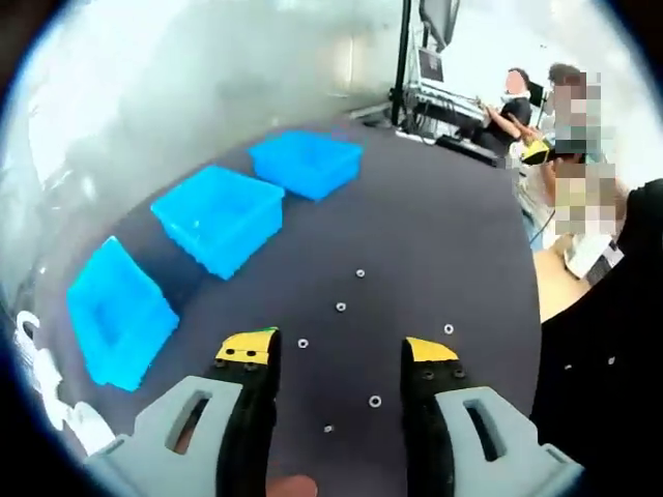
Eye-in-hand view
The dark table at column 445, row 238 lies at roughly 27.0 centimetres from the camera.
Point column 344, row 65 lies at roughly 71.9 centimetres from the camera.
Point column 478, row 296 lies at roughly 20.4 centimetres from the camera.
